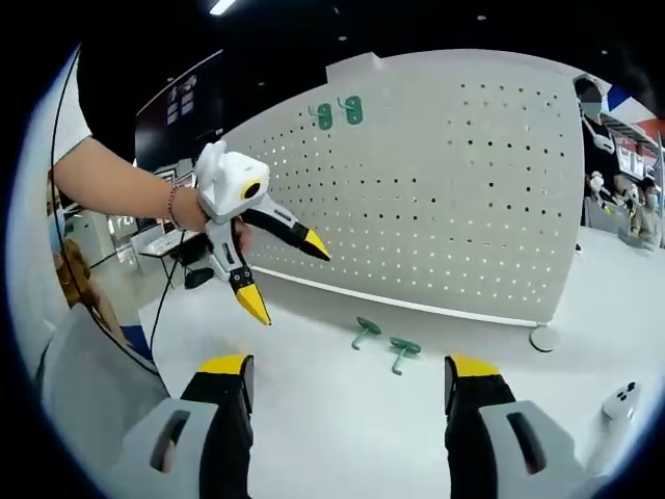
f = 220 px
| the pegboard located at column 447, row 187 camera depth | 0.25 metres |
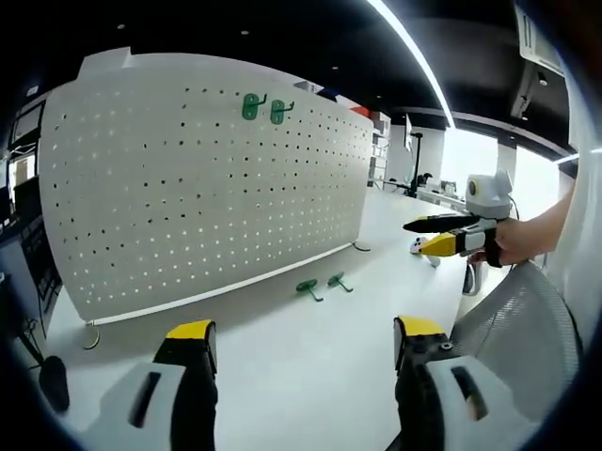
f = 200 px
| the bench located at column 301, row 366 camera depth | 0.21 metres |
